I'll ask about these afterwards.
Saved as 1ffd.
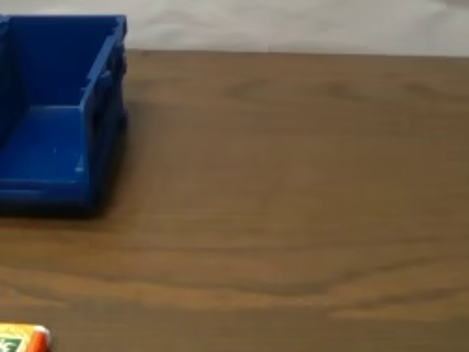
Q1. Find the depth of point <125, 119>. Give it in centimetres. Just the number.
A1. 48

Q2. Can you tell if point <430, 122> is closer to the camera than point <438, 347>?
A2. no

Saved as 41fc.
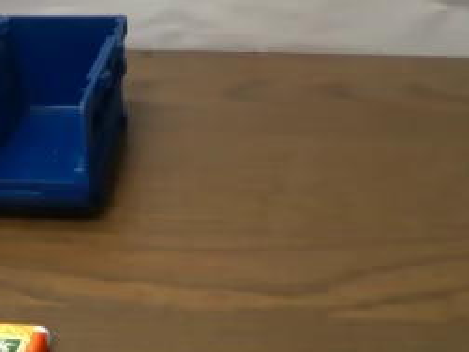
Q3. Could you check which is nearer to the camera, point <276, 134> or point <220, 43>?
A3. point <276, 134>

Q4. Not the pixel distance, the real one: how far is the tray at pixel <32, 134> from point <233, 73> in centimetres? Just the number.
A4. 20

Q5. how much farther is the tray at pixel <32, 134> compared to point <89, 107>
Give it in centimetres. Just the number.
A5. 10

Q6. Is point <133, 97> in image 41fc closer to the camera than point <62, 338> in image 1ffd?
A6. no

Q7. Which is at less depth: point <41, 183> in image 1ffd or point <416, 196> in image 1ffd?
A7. point <41, 183> in image 1ffd

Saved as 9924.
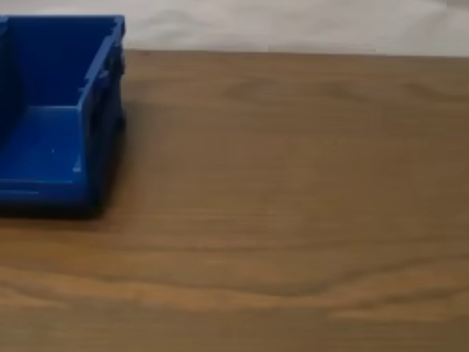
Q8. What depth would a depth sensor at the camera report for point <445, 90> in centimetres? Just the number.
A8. 55

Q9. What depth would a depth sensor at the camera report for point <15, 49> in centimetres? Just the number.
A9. 46

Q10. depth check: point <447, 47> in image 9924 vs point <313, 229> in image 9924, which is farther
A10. point <447, 47> in image 9924

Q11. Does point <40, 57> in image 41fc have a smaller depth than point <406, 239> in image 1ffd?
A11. no

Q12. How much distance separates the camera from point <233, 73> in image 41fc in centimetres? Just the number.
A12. 57

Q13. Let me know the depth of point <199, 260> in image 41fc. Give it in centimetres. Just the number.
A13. 36

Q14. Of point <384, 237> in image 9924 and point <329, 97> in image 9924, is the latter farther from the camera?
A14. yes

